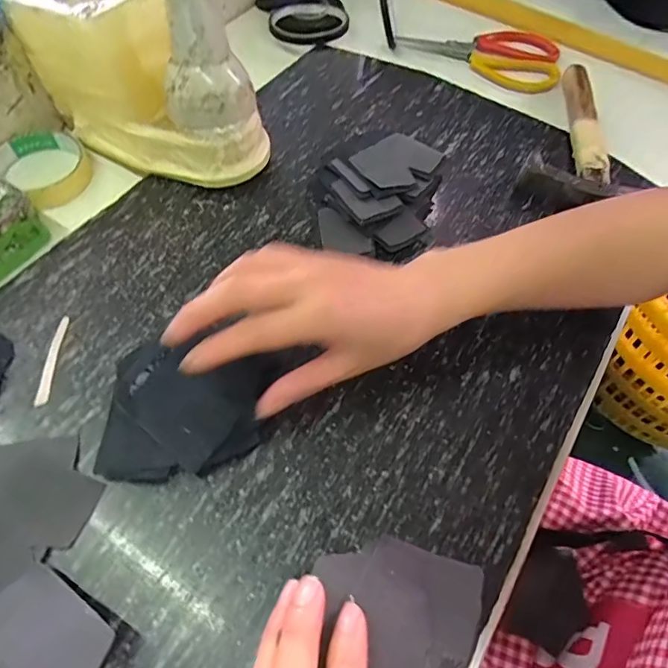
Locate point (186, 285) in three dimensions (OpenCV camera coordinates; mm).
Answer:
(-112, -37, 365)

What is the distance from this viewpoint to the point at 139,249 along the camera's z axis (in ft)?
1.248

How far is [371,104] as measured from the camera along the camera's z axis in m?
0.484

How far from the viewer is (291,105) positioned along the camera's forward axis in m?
0.477

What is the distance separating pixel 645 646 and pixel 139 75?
0.513 metres

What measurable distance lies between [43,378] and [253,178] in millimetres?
230

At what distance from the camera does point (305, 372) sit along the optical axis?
0.899 feet

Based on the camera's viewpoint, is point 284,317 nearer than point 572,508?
Yes

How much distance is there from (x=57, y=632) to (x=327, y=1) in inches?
25.05

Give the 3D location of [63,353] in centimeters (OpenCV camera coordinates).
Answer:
(-18.8, 1.3, 33.3)

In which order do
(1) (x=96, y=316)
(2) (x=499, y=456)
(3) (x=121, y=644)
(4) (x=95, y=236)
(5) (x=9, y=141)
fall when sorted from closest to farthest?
(3) (x=121, y=644)
(2) (x=499, y=456)
(1) (x=96, y=316)
(4) (x=95, y=236)
(5) (x=9, y=141)

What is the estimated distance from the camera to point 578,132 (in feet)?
1.499

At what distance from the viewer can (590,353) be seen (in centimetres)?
35.1

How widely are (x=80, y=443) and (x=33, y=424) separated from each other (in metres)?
0.035

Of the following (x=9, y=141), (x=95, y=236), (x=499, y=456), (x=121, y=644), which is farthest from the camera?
(x=9, y=141)

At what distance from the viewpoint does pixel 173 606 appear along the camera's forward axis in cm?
26.1

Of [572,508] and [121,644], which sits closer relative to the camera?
[121,644]

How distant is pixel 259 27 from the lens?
0.539 meters

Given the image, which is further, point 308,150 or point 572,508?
point 308,150

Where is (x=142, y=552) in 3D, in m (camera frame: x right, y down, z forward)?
(-0.109, 0.124, 0.274)

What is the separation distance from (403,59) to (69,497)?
0.544 meters

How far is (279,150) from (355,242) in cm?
13.3

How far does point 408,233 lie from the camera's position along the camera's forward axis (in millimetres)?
388
